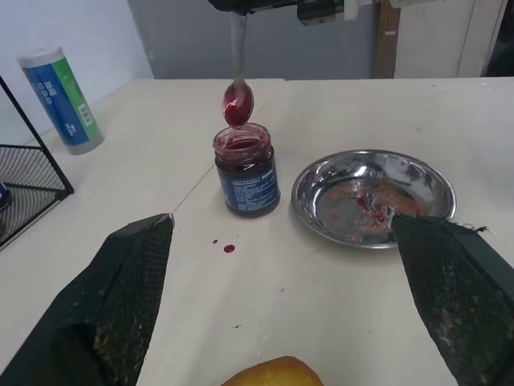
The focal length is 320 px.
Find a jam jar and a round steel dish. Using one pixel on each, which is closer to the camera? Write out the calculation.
Jam jar: pixel (243, 150), depth ≈ 27.8 cm
Round steel dish: pixel (348, 195), depth ≈ 32.0 cm
Comparison: 27.8 < 32.0
Closer: jam jar
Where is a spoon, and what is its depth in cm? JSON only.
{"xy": [243, 108], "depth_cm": 27.8}
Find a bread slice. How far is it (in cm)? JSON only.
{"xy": [286, 370], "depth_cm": 18.1}
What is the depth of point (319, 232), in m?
0.266
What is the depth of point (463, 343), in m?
0.068
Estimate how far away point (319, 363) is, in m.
0.205
